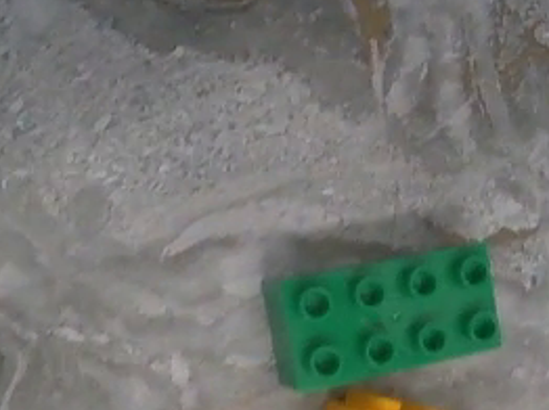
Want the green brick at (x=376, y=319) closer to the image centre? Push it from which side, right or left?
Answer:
right
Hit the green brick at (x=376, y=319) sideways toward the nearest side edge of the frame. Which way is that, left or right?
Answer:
right
